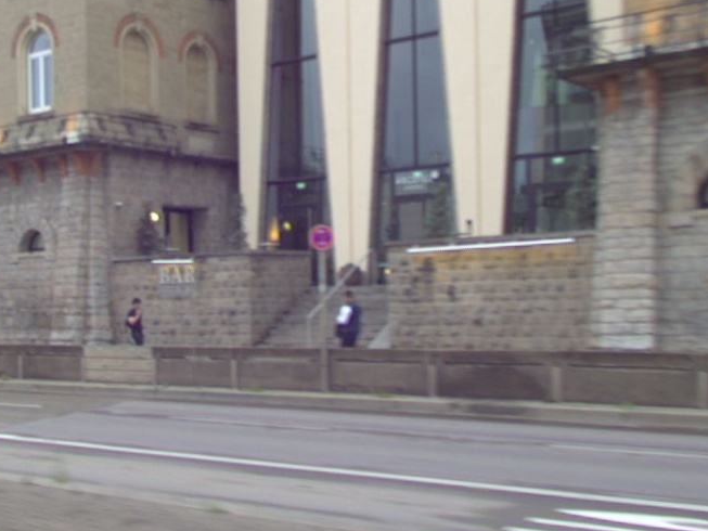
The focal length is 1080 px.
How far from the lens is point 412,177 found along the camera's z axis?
95.9ft

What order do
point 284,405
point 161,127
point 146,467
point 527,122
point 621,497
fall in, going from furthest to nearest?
point 161,127, point 527,122, point 284,405, point 146,467, point 621,497

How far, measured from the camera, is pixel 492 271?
2263 centimetres

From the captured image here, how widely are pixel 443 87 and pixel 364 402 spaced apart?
39.7 ft

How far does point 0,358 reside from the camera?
2421 centimetres

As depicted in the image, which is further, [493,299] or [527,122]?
[527,122]

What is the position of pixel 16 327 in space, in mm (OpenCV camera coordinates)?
(-9574, 1702, 29637)

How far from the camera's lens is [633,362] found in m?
16.5

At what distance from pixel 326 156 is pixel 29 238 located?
869cm

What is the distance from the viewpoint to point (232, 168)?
1285 inches

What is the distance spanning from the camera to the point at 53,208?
29.1 m

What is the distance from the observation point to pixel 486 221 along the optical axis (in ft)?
90.8

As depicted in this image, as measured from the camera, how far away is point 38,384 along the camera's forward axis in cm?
2355

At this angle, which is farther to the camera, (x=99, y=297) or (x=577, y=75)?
(x=99, y=297)

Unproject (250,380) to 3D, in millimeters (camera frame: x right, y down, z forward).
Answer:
(-1976, 2107, 20282)

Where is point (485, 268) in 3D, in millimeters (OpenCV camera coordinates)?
(2590, 68, 22676)

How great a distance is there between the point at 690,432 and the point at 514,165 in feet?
43.2

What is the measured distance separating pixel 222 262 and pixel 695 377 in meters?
13.2

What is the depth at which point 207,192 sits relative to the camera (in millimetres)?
32071

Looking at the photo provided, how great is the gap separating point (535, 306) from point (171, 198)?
12411 mm

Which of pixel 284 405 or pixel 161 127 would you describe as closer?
pixel 284 405

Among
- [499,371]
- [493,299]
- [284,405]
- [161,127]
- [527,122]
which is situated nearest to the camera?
[499,371]

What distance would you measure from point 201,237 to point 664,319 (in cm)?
1581
